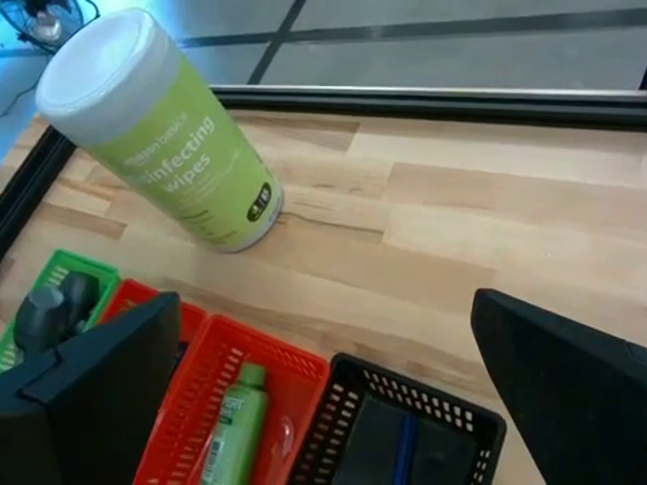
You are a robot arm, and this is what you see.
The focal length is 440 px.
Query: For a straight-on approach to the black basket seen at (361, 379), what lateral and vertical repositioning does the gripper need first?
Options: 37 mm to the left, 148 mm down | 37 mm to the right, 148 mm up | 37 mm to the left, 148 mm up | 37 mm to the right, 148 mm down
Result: 37 mm to the right, 148 mm down
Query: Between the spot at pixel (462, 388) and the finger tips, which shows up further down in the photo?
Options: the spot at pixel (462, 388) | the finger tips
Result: the spot at pixel (462, 388)
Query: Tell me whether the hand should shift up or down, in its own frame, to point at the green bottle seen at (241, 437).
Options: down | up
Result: down
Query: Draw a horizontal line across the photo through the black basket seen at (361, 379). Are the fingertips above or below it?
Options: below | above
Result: above
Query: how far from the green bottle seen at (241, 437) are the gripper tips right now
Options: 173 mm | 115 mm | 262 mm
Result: 262 mm
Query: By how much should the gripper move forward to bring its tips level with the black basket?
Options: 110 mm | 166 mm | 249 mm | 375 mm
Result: 166 mm
